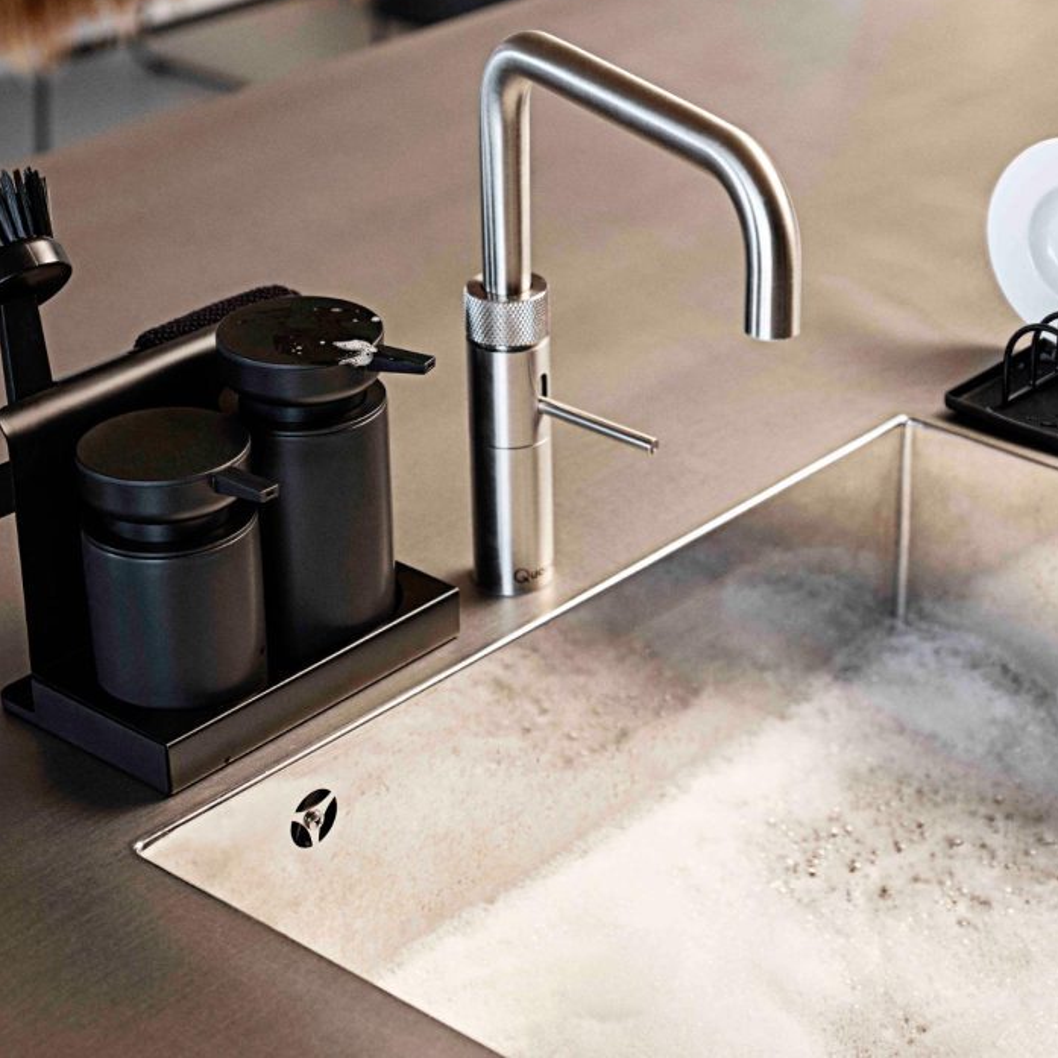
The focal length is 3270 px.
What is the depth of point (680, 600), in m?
1.830
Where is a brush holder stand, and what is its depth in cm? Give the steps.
Position in the image: (64, 585)
Opposite edges: (37, 393), (264, 739)
Apparent size = √((264 − 37)² + (739 − 393)²) = 414 px
Physical size ≈ 20.6 cm
Distance from the camera = focal length × physical size / apparent size = 3270 × 20.6 / 414 = 162.7 cm
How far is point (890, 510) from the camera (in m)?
1.941
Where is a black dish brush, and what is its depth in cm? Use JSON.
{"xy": [2, 264], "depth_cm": 159.5}
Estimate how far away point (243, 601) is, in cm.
159.9
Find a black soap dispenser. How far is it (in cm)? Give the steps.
Position in the image: (319, 465)
Opposite edges: (307, 298), (331, 650)
Apparent size = √((331 − 307)² + (650 − 298)²) = 353 px
Physical size ≈ 17.5 cm
Distance from the camera = focal length × physical size / apparent size = 3270 × 17.5 / 353 = 162.1 cm
